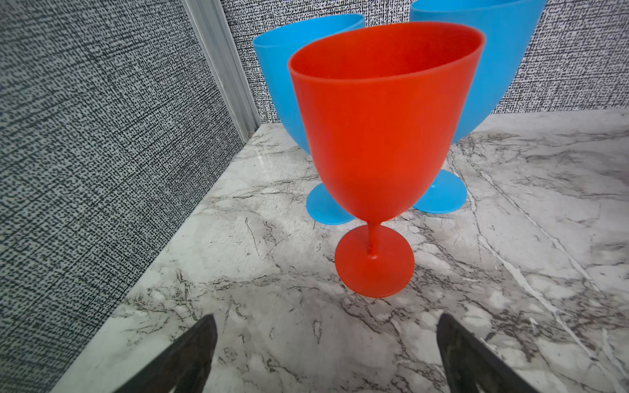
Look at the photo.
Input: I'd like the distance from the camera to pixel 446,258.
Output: Estimated at 0.202 m.
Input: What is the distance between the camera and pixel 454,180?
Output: 0.261 m.
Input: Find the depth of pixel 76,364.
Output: Roughly 0.189 m from the viewpoint.
